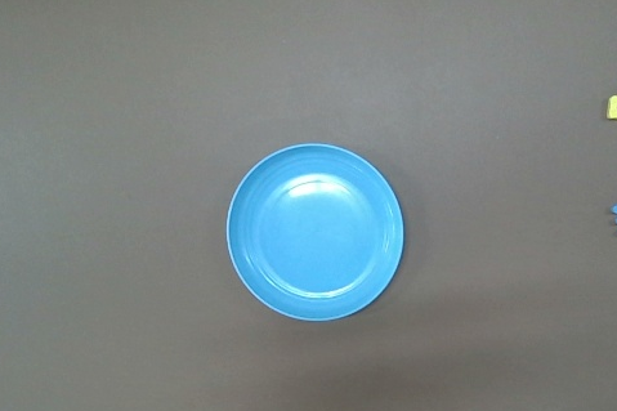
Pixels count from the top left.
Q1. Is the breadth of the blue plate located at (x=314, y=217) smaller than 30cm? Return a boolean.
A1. true

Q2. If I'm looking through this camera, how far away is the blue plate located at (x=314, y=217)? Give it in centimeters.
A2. 57cm

